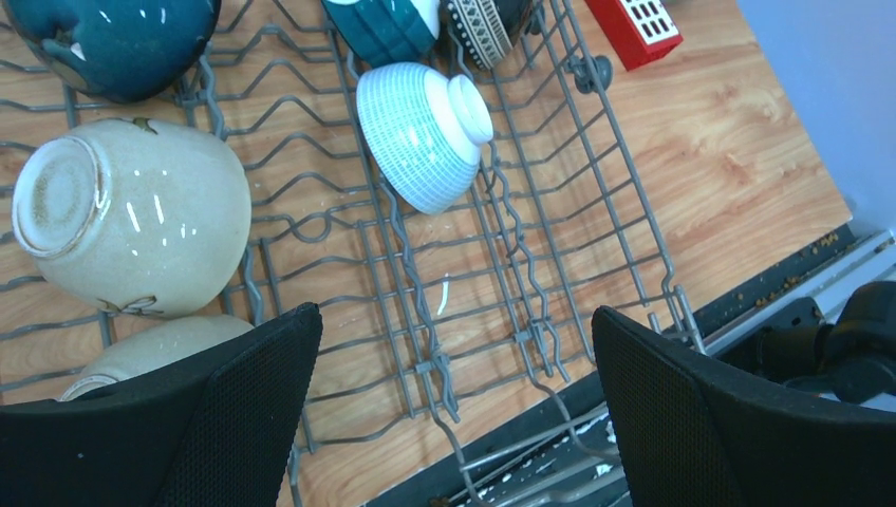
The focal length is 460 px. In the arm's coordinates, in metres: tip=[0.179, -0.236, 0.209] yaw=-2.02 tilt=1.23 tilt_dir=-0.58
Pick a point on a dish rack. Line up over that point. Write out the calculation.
Dish rack: pixel (542, 248)
Where the gripper would land: (361, 367)
Offset right in the picture ≈ 0.149 m
Offset up in the picture ≈ 0.108 m
Picture right, in the arm's axes = (cos(yaw), sin(yaw)) = (cos(-2.02), sin(-2.02)) = (-0.434, -0.901)
Picture up, in the arm's axes = (-sin(yaw), cos(yaw)) = (0.901, -0.434)
Move = offset right * picture right + offset up * picture up = 0.149 * (-0.434, -0.901) + 0.108 * (0.901, -0.434) = (0.033, -0.181) m
New position = tip + move = (0.179, -0.236) + (0.033, -0.181) = (0.212, -0.417) m
Distance to move = sqrt(0.033^2 + (-0.181)^2) = 0.184 m
Lined up before moving (within 0.02 m)? 0.184 >= 0.02, so no
